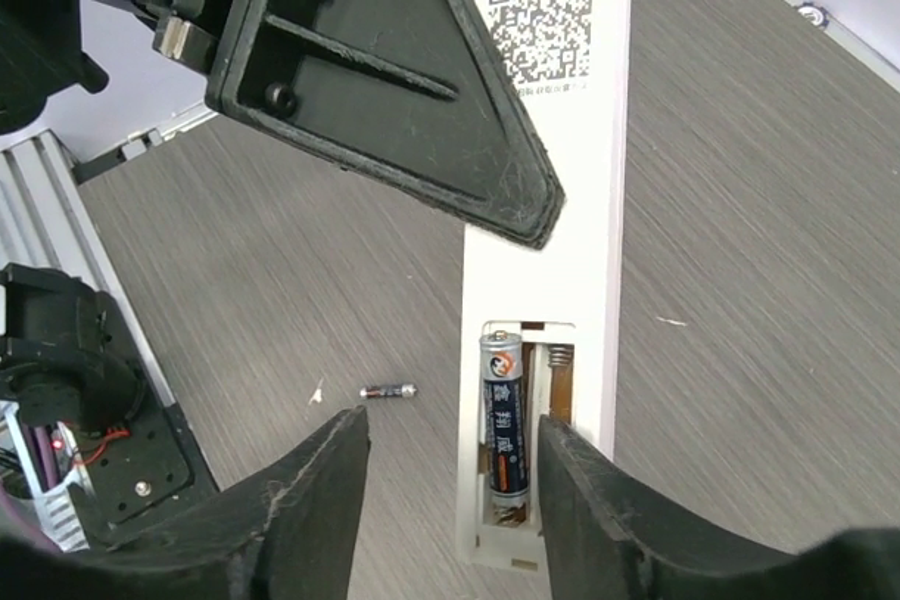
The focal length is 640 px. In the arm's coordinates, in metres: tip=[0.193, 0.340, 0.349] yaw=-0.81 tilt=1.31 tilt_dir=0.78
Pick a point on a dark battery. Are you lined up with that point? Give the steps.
Dark battery: at (500, 345)
Going straight down, the gripper lands at: (452, 438)
Gap right in the picture ≈ 0.012 m
Gap up in the picture ≈ 0.019 m
Picture right, in the arm's axes = (cos(yaw), sin(yaw)) = (cos(-0.81), sin(-0.81)) = (0.689, -0.724)
Picture up, in the arm's axes = (-sin(yaw), cos(yaw)) = (0.724, 0.689)
Move = gap right · picture right + gap up · picture up = 0.012 · (0.689, -0.724) + 0.019 · (0.724, 0.689) = (0.022, 0.004) m
New position = tip + move = (0.193, 0.340) + (0.022, 0.004) = (0.215, 0.344) m
Length of the move = √(0.022² + 0.004²) = 0.022 m
Lined up (within 0.02 m)? 0.022 ≥ 0.02, so no
